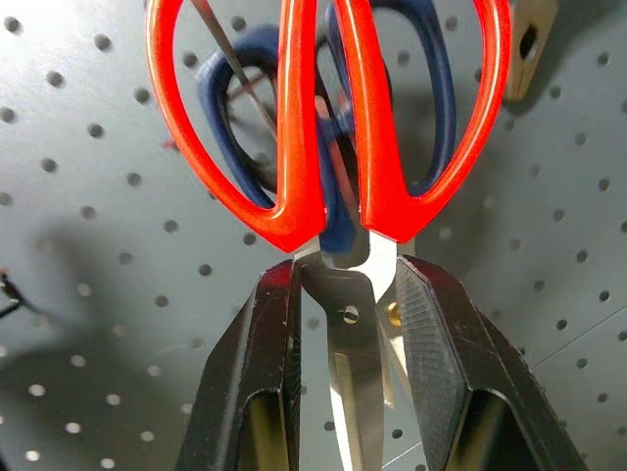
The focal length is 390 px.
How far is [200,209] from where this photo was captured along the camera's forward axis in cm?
17.1

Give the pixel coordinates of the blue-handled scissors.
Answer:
(430, 108)

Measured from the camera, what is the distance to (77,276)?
0.177m

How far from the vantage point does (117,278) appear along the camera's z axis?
17.7 centimetres

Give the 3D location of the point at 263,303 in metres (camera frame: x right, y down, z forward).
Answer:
(-0.010, 0.013, 0.078)

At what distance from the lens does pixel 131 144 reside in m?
0.166

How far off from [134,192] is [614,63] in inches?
8.88

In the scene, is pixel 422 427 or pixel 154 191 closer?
pixel 422 427

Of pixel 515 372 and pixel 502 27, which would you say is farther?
pixel 502 27

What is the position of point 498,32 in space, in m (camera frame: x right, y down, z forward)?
(0.047, -0.052, 0.096)

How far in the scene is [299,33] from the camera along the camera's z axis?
79 mm

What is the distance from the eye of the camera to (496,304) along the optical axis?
0.194 meters

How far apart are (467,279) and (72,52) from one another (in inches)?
8.05

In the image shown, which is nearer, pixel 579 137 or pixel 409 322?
pixel 409 322

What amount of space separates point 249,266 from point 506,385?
0.131 meters

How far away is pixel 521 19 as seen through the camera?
14.3cm

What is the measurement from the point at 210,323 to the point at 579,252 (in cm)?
18.6

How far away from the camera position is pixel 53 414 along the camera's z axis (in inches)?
7.46
